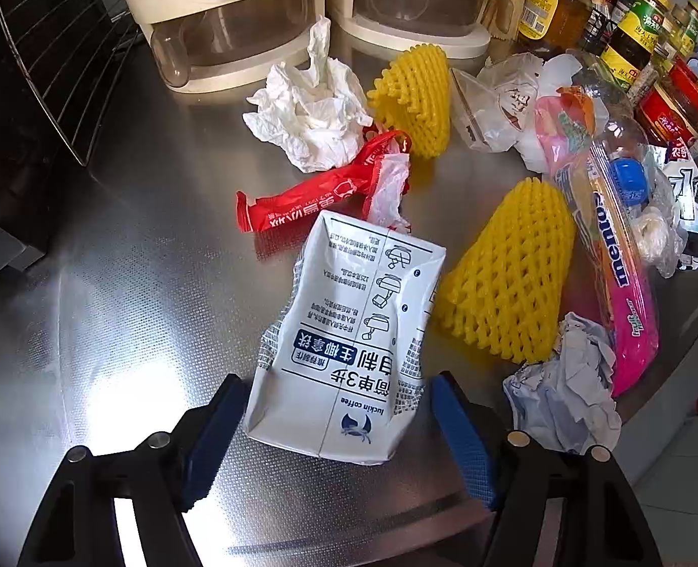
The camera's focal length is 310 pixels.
### Give the depth of pixel (87, 430) relative to the camera. No need to be exact. Write numbers in words.
One hundred four millimetres.

### is the camera less than 60 millimetres away from the worktop located at (113, 301)
Answer yes or no. If something is missing from the image, reply None.
No.

### Point to the white coffee pouch. If something is missing from the image, reply None.
(340, 346)

### Estimate depth: pixel (323, 97). No need to be exact. Write numbers in words.
One hundred twenty-four millimetres.

